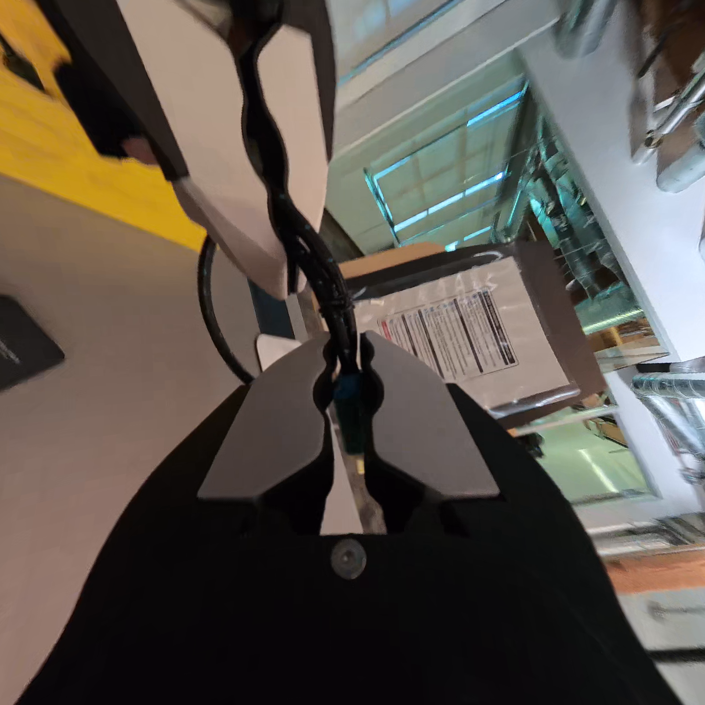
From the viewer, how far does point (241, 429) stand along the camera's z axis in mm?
80

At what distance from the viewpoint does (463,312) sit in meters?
0.450

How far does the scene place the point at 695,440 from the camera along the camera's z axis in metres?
2.602

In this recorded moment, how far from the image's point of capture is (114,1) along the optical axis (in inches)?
2.83

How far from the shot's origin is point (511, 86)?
11.184ft

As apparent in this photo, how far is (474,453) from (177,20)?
140 mm

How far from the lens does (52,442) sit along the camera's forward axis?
0.225 metres

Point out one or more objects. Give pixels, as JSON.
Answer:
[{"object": "cable", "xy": [324, 282]}]

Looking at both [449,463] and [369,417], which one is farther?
[369,417]

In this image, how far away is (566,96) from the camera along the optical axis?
7.979 ft

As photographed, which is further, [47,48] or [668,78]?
[668,78]

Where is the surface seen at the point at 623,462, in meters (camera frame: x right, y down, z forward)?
(3.166, 1.284, 3.453)

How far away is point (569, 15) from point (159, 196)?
3577 mm

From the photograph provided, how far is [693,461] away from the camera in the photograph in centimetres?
296.6

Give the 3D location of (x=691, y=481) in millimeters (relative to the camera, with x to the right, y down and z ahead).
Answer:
(3291, 1248, 2867)

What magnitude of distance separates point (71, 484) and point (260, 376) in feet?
0.796

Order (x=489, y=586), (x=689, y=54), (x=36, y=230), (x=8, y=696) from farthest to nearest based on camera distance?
(x=689, y=54) > (x=36, y=230) > (x=8, y=696) > (x=489, y=586)

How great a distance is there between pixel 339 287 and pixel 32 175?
0.335 metres
